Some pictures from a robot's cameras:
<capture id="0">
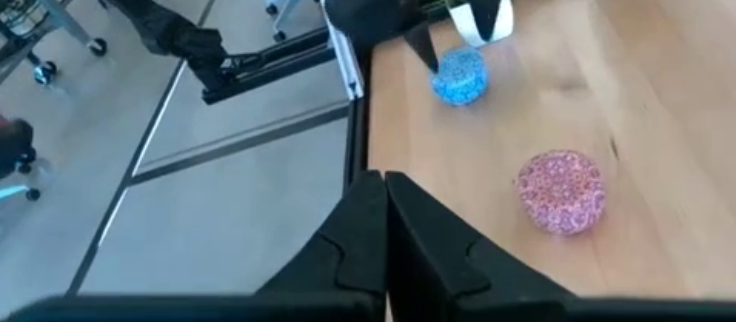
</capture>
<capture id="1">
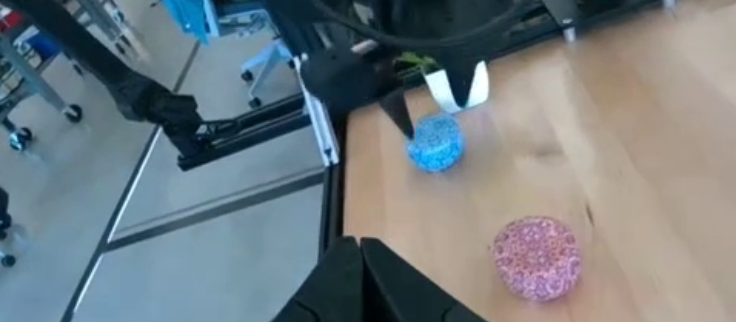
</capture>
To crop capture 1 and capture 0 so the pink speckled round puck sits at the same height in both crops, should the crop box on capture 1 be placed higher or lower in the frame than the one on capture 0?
lower
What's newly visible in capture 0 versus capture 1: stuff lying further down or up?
down
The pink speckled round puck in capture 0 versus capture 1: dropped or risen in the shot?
risen
